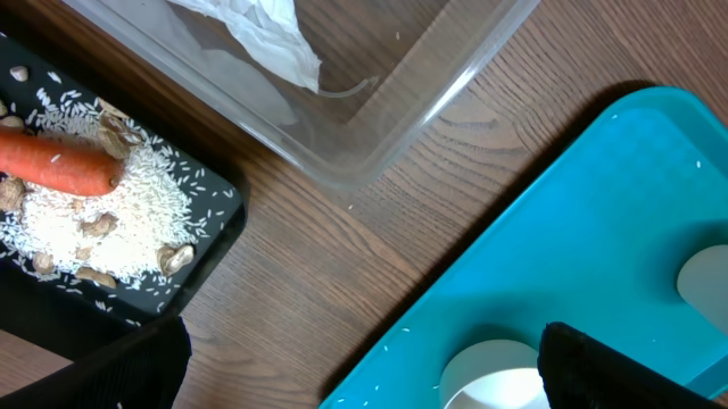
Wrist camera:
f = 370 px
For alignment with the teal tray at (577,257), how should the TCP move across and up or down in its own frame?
right by 17.2 centimetres, then down by 9.7 centimetres
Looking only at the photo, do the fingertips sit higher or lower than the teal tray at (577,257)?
lower
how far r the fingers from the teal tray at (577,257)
~26.7 centimetres
